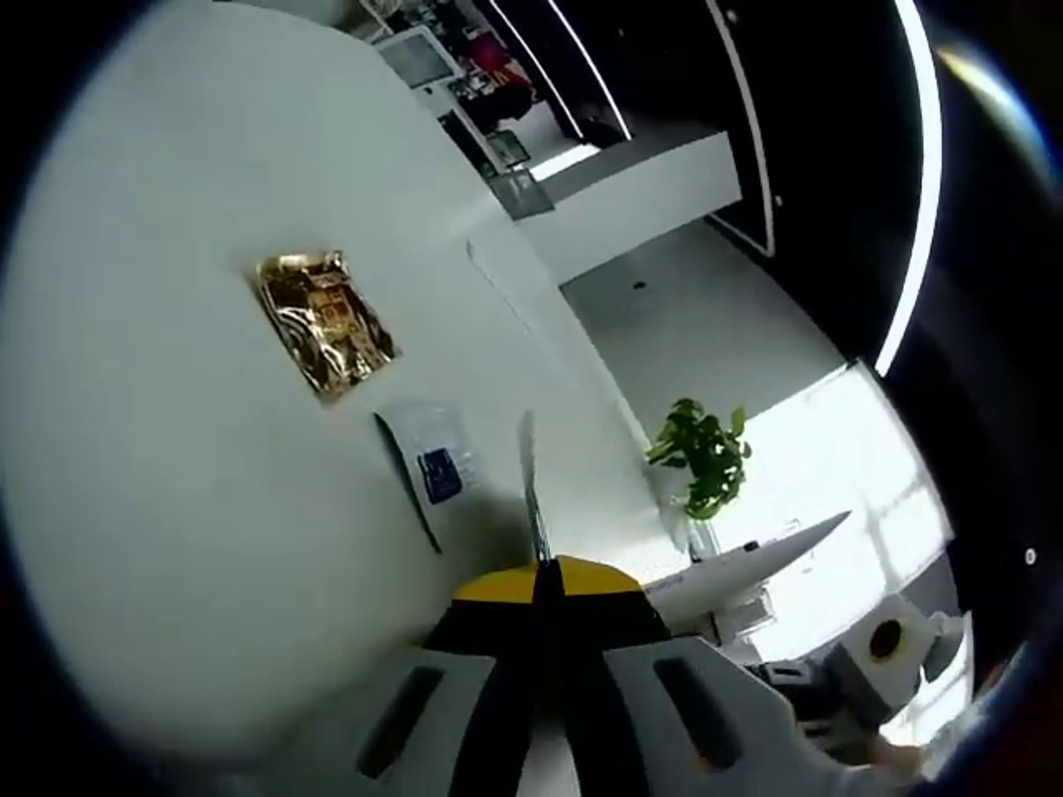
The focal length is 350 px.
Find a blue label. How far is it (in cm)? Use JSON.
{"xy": [431, 474], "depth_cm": 14.7}
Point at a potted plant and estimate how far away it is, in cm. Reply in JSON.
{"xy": [705, 462], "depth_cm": 91.9}
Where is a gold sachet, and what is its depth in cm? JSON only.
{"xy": [323, 326], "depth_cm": 12.2}
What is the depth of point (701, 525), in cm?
213.3
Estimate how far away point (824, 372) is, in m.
2.14
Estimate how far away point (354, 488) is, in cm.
10.7
